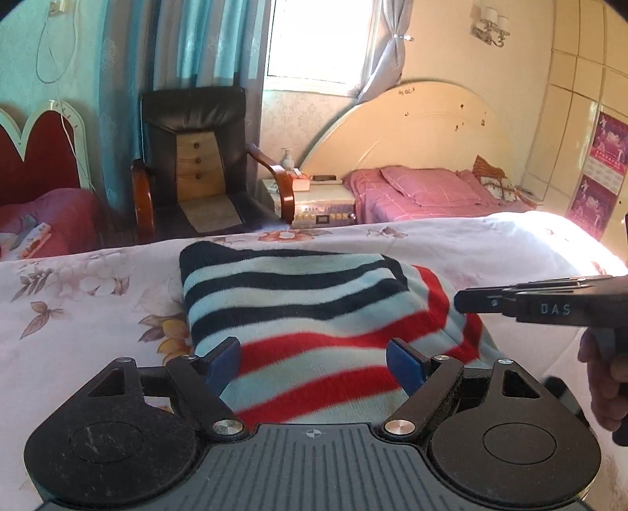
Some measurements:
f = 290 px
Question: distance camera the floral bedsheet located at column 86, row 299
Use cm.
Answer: 21.6 cm.

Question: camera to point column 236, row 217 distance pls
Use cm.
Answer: 105.3 cm.

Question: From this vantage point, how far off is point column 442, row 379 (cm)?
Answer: 8.2 cm.

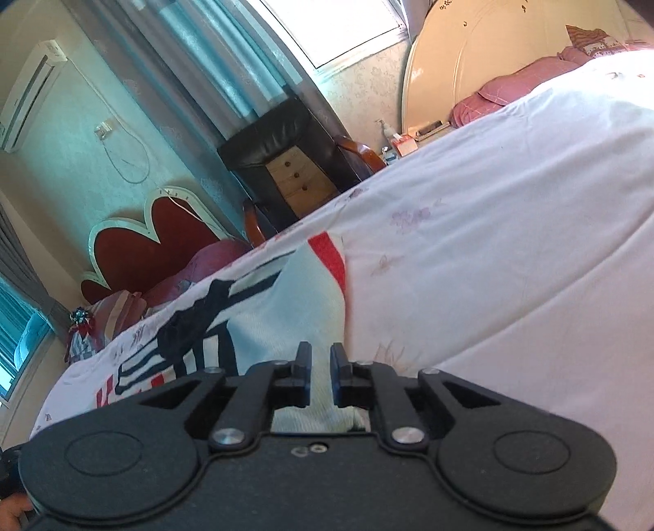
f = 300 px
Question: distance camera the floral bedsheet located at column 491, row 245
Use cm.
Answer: 19.3 cm.

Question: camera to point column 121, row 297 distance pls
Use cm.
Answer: 155.4 cm.

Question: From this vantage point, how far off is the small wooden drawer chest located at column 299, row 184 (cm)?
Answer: 127.1 cm.

